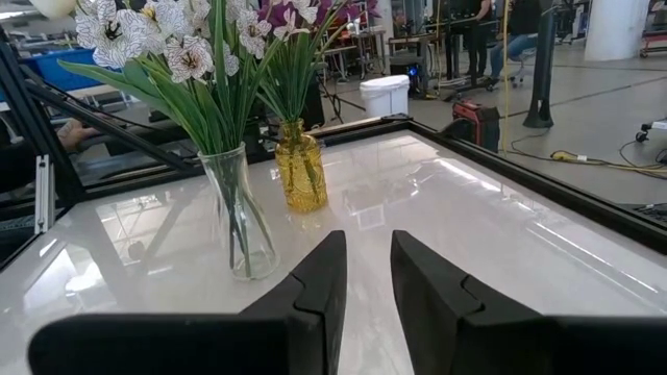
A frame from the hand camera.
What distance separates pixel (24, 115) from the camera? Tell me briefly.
57.9 centimeters from the camera.

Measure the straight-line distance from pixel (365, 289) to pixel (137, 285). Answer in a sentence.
I'd say 24.8 centimeters.

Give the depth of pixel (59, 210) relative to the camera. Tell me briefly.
Roughly 59.8 centimeters.

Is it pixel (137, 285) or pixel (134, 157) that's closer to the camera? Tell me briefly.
Pixel (137, 285).

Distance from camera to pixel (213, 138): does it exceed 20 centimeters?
Yep.

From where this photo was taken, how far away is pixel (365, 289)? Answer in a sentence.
I'd estimate 31.9 centimeters.

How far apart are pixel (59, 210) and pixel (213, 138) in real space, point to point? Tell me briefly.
roughly 49.1 centimeters

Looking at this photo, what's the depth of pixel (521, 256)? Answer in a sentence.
It's 33.1 centimeters away.

